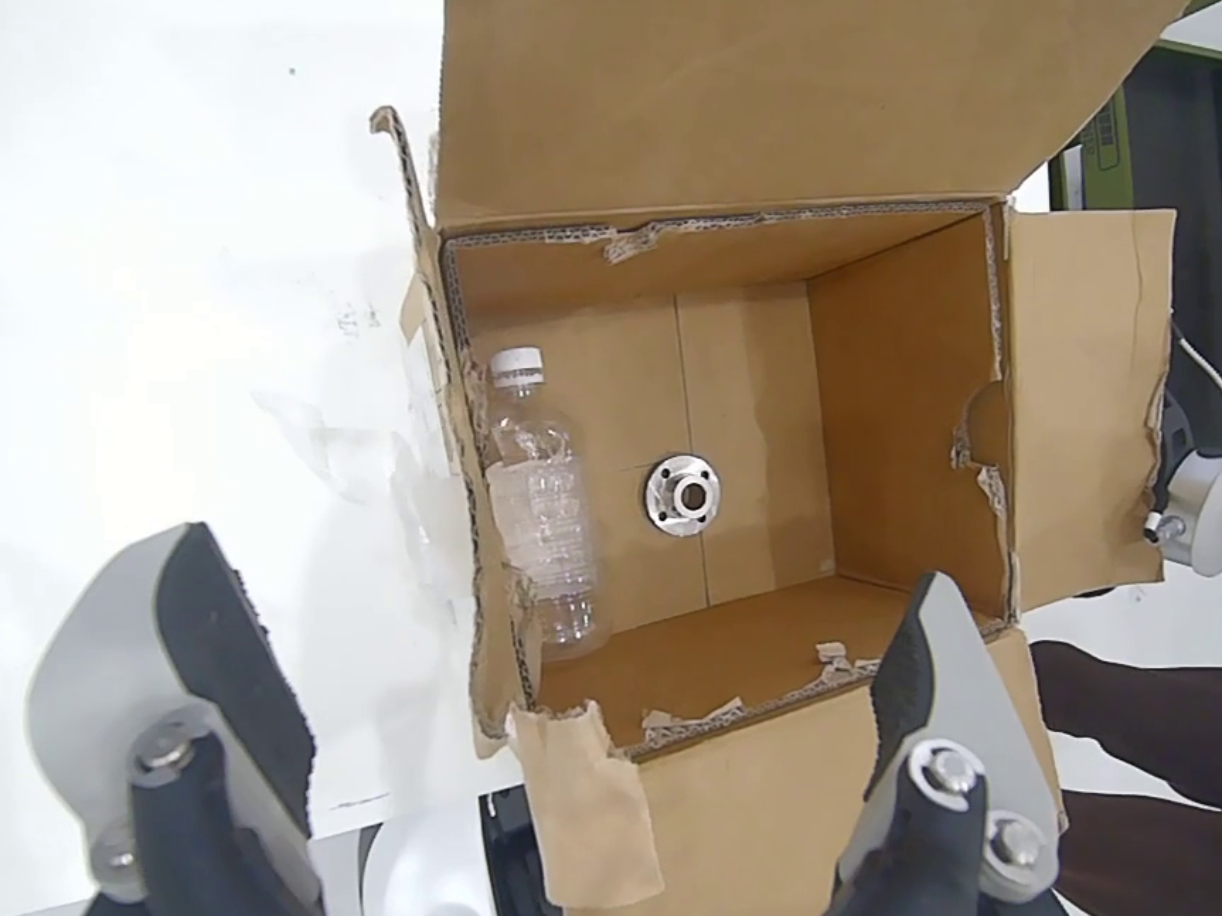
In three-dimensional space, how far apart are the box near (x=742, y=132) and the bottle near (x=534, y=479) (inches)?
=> Close to 8.1 inches.
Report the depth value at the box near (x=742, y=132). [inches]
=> 9.9 inches, roughly.
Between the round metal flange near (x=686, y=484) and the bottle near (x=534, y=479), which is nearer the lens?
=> The bottle is closer to the camera.
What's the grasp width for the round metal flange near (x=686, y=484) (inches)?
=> Around 2.1 inches across.
